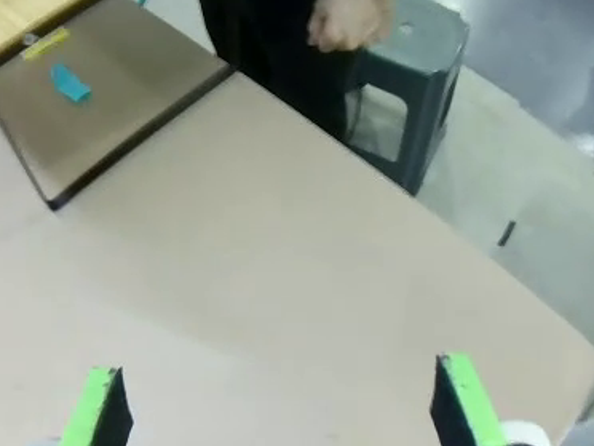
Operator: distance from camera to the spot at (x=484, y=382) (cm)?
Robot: 37.9 centimetres
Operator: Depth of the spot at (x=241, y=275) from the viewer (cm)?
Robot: 40.9 centimetres
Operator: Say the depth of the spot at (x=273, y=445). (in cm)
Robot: 35.1 centimetres
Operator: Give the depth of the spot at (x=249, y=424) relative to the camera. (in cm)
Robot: 35.6 centimetres
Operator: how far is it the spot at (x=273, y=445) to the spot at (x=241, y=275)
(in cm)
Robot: 12.2 centimetres
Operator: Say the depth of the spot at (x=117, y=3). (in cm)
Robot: 54.9 centimetres
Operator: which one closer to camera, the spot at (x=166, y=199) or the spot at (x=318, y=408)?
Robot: the spot at (x=318, y=408)
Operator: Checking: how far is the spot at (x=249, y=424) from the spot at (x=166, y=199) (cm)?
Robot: 18.3 centimetres
